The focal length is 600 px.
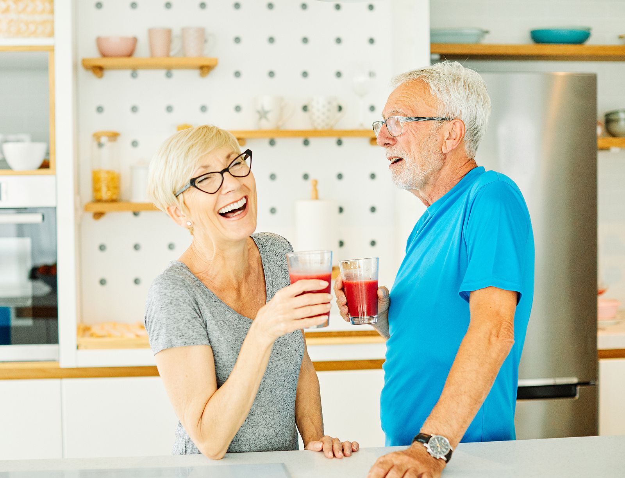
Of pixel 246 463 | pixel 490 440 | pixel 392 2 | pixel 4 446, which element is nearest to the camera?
pixel 246 463

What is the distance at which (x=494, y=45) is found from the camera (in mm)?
2998

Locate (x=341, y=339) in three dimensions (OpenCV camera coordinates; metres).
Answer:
(0.13, 0.45, 2.66)

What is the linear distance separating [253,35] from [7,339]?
1866 millimetres

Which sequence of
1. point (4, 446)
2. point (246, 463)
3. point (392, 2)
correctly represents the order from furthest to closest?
point (392, 2) → point (4, 446) → point (246, 463)

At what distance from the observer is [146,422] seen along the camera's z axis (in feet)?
8.48

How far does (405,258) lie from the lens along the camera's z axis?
1.54 metres

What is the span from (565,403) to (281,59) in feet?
6.96

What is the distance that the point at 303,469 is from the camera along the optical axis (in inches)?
41.5

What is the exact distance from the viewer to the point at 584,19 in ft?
11.2

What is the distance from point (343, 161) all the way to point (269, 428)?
2.02m

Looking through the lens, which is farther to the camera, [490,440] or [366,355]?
[366,355]

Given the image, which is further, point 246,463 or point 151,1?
point 151,1

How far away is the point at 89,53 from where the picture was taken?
117 inches

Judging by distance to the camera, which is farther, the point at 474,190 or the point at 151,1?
the point at 151,1

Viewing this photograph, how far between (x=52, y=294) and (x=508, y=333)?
2.19 m

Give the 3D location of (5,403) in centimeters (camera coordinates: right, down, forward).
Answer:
(-132, 71, 256)

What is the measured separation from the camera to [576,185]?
257 centimetres

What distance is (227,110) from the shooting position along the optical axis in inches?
120

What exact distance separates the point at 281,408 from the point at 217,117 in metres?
2.04

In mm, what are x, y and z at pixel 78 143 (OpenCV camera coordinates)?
(-1172, -480, 2984)

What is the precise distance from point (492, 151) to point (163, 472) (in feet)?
6.47

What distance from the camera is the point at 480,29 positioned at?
3.01 meters
